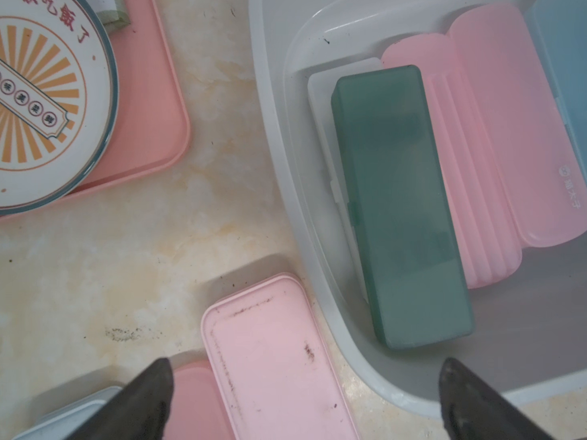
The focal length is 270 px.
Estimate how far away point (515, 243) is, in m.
0.235
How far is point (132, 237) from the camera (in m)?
0.246
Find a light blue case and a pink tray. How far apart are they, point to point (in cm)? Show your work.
Light blue case: pixel (571, 25), depth ≈ 24.3 cm
Pink tray: pixel (265, 347), depth ≈ 21.3 cm
Offset in the image plane ≈ 37.5 cm
Depth offset = 24.3 − 21.3 = 3.0 cm
Distance = √(offset in the image plane² + depth offset²) = √(37.5² + 3.0²) = 37.6 cm
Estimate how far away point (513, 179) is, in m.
0.238
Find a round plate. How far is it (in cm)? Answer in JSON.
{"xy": [11, 71], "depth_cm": 23.7}
